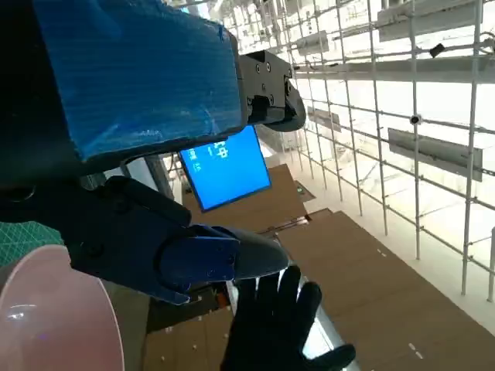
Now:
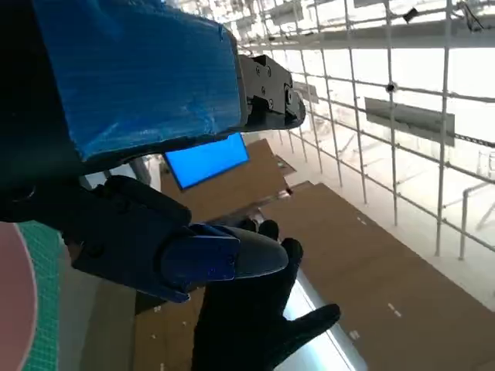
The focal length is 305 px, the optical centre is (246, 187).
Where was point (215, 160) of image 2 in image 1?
[237, 184]
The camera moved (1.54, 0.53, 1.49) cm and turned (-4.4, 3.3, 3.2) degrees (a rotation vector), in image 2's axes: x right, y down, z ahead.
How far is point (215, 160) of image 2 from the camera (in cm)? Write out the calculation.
In image 1: (237, 184)
Lens distortion: small
With the camera's turn undone = (237, 184) rotated by (4.4, -3.3, -3.2) degrees = (218, 161)
Disparity in x = 218 - 215 = 3 px, too small to triangulate
Depth by eye ≈ 132.4 cm
